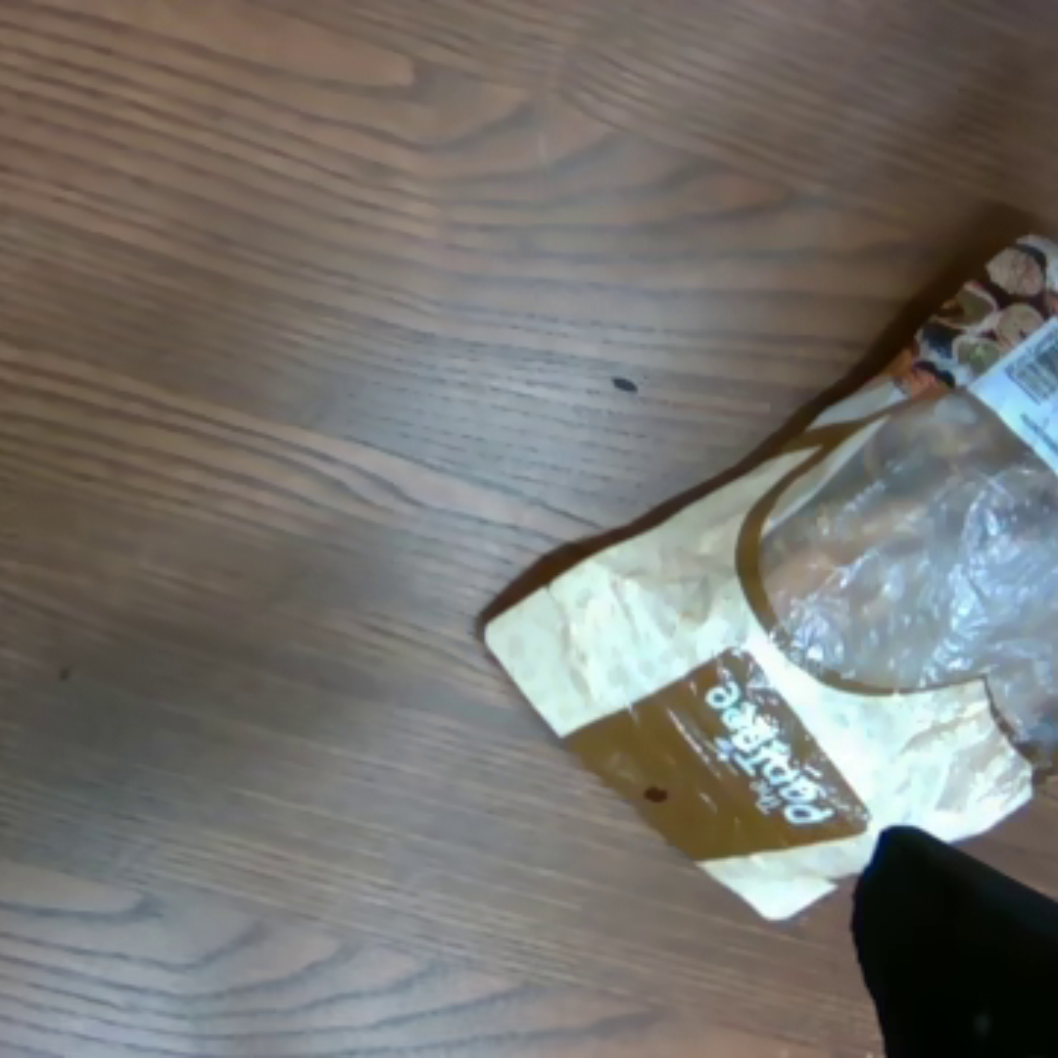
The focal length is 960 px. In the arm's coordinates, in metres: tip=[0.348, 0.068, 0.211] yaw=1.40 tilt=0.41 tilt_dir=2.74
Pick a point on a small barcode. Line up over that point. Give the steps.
Small barcode: pixel (1044, 368)
Spot straight below the gripper: (325, 599)
Offset right in the picture ≈ 0.215 m
Offset up in the picture ≈ 0.076 m
Picture right, in the arm's axes = (cos(yaw), sin(yaw)) = (cos(1.40), sin(1.40)) = (0.170, 0.985)
Picture up, in the arm's axes = (-sin(yaw), cos(yaw)) = (-0.985, 0.170)
Move = offset right × picture right + offset up × picture up = 0.215 × (0.170, 0.985) + 0.076 × (-0.985, 0.170) = (-0.038, 0.225) m
Target = tip + move = (0.348, 0.068) + (-0.038, 0.225) = (0.310, 0.293) m
Length of the move = √((-0.038)² + 0.225²) = 0.228 m
Lined up to begin with (within 0.02 m)? 0.228 ≥ 0.02, so no
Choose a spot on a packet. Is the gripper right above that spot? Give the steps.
Packet: pixel (821, 665)
Spot straight below the gripper: (325, 599)
Offset right in the picture ≈ 0.143 m
Offset up in the picture ≈ -0.014 m
Picture right, in the arm's axes = (cos(yaw), sin(yaw)) = (cos(1.40), sin(1.40)) = (0.170, 0.985)
Picture up, in the arm's axes = (-sin(yaw), cos(yaw)) = (-0.985, 0.170)
Move = offset right × picture right + offset up × picture up = 0.143 × (0.170, 0.985) + (-0.014) × (-0.985, 0.170) = (0.038, 0.138) m
Target = tip + move = (0.348, 0.068) + (0.038, 0.138) = (0.386, 0.206) m
Length of the move = √(0.038² + 0.138²) = 0.143 m
Lined up (within 0.02 m)? 0.143 ≥ 0.02, so no
